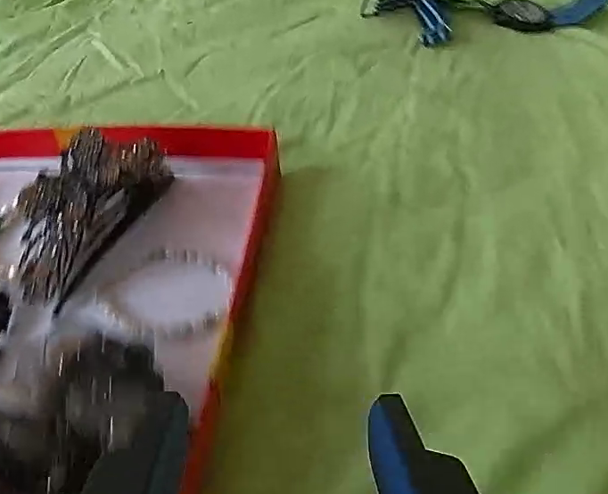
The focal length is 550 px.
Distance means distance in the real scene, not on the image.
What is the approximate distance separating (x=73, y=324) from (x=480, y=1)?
1.191 feet

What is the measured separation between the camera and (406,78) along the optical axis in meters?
0.327

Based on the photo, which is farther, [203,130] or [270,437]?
[203,130]

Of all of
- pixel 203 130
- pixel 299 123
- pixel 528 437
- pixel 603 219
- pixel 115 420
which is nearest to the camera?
pixel 115 420

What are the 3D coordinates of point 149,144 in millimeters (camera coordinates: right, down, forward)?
(-78, -53, 268)

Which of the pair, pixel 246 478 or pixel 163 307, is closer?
pixel 246 478

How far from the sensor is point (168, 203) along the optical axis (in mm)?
279

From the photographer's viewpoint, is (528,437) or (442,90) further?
(442,90)

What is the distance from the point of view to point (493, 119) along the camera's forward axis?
30.2 centimetres

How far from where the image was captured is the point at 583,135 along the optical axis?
0.288 meters

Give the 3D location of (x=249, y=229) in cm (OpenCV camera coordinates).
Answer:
(-2.4, -0.8, 24.2)

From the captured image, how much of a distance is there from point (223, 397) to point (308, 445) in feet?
0.131

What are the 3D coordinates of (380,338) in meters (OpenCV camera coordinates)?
(0.032, 0.038, 0.225)

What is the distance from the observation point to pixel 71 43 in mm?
413

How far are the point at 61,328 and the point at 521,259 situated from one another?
0.217 m

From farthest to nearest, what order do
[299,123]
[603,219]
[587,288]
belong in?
[299,123] > [603,219] > [587,288]

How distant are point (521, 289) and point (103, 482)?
20.2 cm

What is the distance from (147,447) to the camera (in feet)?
0.302

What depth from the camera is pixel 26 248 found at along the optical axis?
0.791 feet

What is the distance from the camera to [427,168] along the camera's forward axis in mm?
281

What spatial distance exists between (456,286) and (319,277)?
0.062 metres

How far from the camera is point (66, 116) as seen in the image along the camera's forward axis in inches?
13.65

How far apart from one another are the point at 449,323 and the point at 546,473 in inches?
3.02
